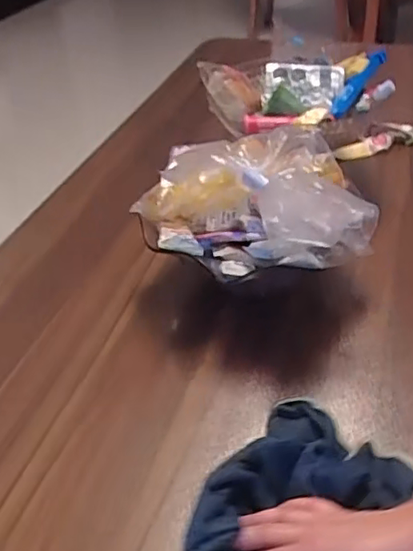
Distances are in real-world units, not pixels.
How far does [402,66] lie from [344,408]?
3.706 feet

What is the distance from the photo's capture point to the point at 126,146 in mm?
1124

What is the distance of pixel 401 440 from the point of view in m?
0.579

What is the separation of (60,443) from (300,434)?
0.236m

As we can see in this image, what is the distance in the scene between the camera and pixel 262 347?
29.89 inches

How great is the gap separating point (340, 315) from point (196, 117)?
647mm

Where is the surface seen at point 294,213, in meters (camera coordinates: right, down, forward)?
(0.092, -0.064, 0.622)

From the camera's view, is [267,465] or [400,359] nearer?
[267,465]

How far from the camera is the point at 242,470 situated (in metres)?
0.517

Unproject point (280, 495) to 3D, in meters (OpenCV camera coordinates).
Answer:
(0.065, 0.193, 0.526)

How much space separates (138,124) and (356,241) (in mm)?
723

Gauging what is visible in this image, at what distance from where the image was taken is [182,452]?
58.5 centimetres

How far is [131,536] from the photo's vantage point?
0.527 metres

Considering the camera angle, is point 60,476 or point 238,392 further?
point 238,392

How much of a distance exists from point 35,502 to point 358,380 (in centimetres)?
33.7

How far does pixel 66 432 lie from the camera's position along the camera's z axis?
61.3 cm

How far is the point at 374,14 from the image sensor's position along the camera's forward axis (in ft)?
8.294

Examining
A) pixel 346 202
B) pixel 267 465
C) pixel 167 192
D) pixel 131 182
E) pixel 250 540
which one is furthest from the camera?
pixel 131 182

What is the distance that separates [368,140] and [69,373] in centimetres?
67.6

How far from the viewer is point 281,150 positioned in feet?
2.314

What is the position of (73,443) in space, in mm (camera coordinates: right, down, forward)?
(-131, 165, 606)

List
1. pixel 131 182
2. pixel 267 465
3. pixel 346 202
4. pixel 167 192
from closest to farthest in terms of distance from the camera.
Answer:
pixel 267 465, pixel 346 202, pixel 167 192, pixel 131 182

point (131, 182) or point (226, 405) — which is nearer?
point (226, 405)
